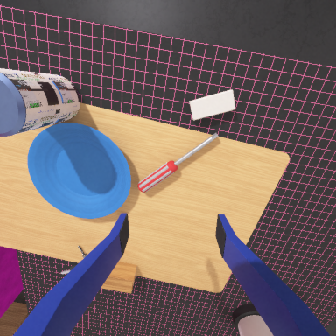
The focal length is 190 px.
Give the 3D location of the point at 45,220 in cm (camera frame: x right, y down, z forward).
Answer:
(-25.1, 10.9, 39.3)

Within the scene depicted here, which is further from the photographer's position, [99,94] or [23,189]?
[23,189]

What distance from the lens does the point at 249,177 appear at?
0.330 metres

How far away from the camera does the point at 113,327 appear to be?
0.523 metres

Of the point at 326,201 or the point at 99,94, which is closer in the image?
the point at 99,94

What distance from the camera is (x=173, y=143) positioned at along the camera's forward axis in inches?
12.39

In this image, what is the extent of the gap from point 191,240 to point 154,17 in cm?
105.8

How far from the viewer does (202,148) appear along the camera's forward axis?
0.315m

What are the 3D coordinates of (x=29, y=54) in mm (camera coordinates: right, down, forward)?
(-202, -165, 278)

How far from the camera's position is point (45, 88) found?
0.221m

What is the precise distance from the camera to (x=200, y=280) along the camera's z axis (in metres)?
0.432

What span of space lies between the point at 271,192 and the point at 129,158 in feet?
0.842

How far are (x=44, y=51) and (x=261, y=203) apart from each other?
16.74 inches

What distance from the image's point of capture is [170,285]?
0.446 m

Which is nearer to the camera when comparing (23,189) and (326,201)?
(326,201)

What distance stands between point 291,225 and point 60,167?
44.0 cm

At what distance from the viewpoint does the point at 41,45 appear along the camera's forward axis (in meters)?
0.272
